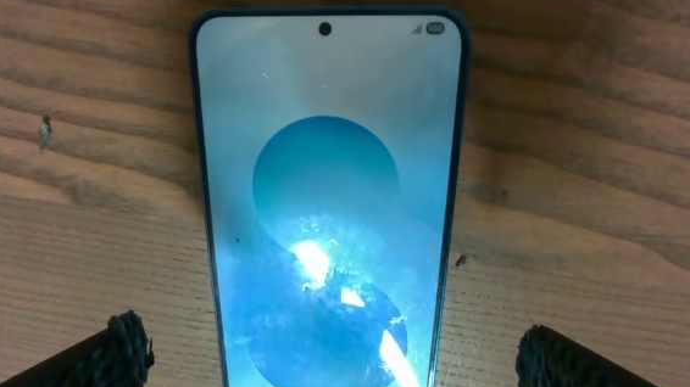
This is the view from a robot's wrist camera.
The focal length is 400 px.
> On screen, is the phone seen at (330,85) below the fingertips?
No.
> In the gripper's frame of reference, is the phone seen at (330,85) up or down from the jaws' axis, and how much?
Go 2.2 in up.
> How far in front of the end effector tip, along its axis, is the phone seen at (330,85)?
Around 1.6 in to go.
